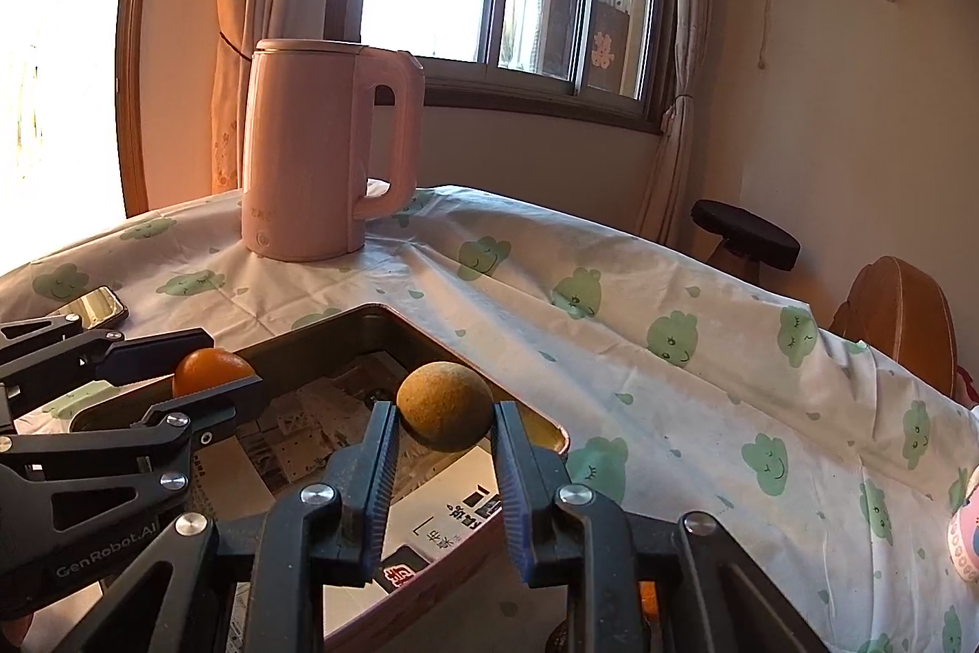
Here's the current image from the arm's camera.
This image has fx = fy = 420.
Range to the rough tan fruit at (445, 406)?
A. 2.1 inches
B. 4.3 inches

B

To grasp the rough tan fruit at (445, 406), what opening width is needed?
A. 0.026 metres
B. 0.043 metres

A

